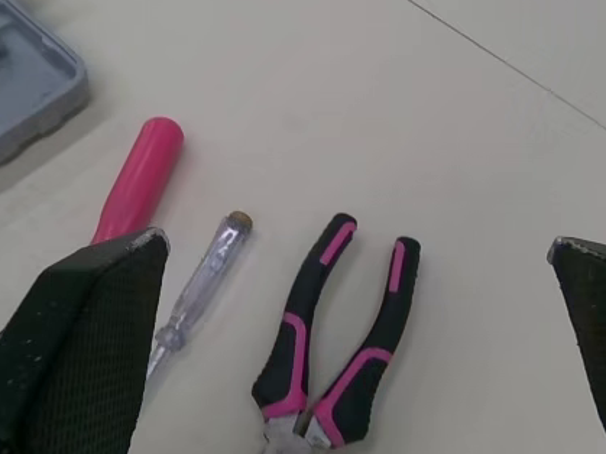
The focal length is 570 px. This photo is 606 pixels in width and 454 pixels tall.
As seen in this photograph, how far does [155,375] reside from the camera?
9.68 inches

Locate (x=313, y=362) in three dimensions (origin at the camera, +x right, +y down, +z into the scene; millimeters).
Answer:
(4, 59, 250)

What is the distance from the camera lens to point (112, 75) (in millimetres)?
318

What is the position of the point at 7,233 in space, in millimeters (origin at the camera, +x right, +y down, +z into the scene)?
(-141, 3, 273)

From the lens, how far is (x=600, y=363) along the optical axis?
0.09 metres

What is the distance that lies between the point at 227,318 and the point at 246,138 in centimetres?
10.0

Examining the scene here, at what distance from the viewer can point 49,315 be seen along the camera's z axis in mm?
68

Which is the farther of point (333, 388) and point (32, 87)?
point (32, 87)

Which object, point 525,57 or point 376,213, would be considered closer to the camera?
point 376,213

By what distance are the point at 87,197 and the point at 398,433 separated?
0.18 m

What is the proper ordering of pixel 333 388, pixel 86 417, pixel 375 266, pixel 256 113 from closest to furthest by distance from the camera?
pixel 86 417, pixel 333 388, pixel 375 266, pixel 256 113

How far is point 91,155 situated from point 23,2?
12.6 centimetres

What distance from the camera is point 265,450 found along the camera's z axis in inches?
9.16

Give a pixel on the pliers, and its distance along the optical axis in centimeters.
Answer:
[355,404], 22.8 centimeters

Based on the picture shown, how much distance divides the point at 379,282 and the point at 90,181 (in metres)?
0.15

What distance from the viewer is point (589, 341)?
9.0cm

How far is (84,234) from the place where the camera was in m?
0.28

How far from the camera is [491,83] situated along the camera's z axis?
0.33 metres
